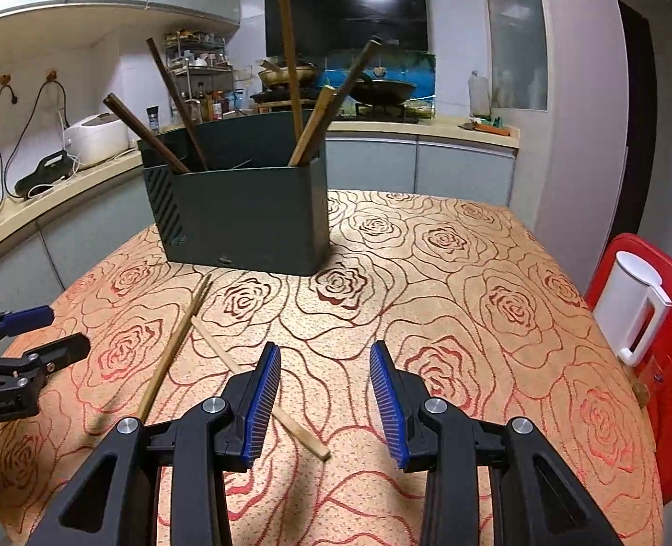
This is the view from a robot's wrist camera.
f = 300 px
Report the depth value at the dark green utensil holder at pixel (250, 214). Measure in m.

The camera is 0.277 m from the dark green utensil holder at pixel (250, 214).

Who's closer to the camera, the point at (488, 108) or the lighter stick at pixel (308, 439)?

the lighter stick at pixel (308, 439)

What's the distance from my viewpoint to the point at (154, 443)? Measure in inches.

The depth is 2.4 in.

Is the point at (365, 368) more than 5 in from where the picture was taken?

Yes.

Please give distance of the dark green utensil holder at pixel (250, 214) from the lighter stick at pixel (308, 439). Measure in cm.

That's roughly 21.0 cm.

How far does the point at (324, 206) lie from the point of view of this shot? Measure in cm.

That's 31.3 cm.

